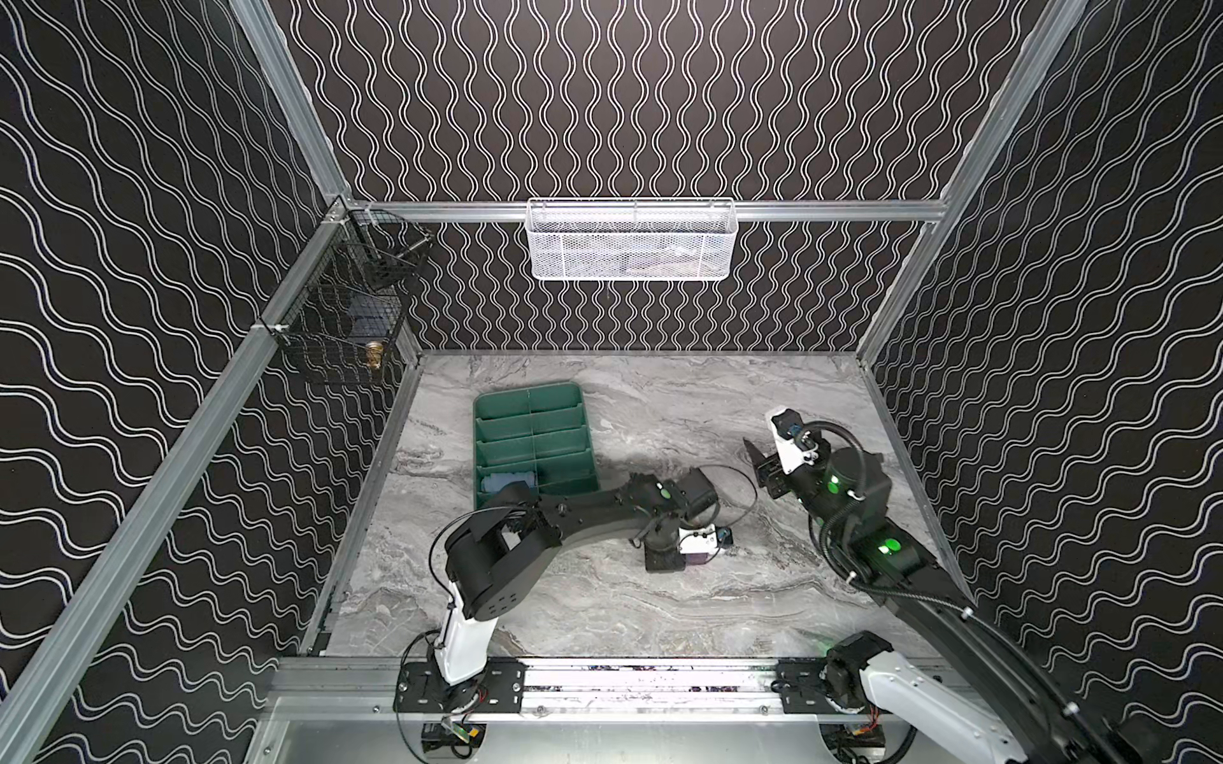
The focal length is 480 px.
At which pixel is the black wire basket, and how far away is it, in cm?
(346, 312), 93.9 cm
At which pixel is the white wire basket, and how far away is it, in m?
(564, 245), 0.874 m
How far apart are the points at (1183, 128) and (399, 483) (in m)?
1.295
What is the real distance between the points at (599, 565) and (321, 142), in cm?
90.9
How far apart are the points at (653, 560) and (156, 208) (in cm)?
80.4
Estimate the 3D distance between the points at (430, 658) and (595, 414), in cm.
59.0
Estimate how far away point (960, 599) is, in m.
0.504
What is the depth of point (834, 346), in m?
1.256
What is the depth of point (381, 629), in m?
0.820
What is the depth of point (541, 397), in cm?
104.5
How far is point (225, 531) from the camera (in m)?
0.670
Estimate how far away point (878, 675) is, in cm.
62.3
